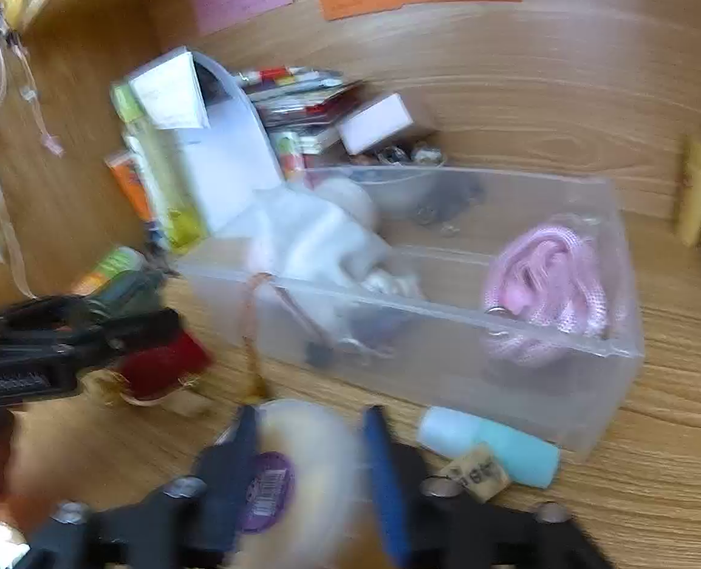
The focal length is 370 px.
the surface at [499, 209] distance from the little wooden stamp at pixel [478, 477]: 8 in.
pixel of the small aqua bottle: [497, 446]
